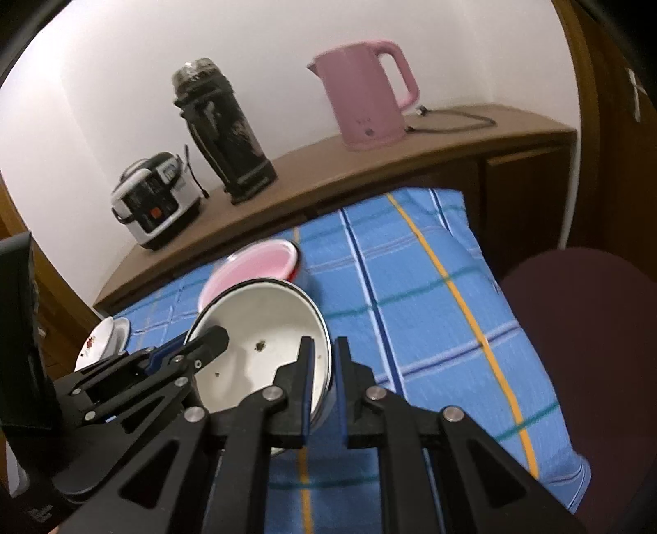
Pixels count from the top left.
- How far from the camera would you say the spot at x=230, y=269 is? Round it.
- In camera coordinates, the spot at x=230, y=269 has a depth of 11 in.
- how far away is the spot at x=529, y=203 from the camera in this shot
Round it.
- The distance from the camera to the spot at x=529, y=203 is 16 in.
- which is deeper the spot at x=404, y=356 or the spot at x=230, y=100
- Of the spot at x=404, y=356 and the spot at x=230, y=100, the camera is farther from the spot at x=230, y=100.
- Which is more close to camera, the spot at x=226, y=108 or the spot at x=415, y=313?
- Between the spot at x=226, y=108 and the spot at x=415, y=313, the lens is nearest to the spot at x=415, y=313.
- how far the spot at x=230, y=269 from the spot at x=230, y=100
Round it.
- The spot at x=230, y=269 and the spot at x=230, y=100 sit about 14 in from each other.
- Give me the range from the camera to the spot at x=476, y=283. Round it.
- In camera coordinates, the spot at x=476, y=283 has a depth of 8 in.
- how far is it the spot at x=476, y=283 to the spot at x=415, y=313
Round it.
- Taking depth into account, the spot at x=476, y=283 and the spot at x=415, y=313 are 3 in apart.
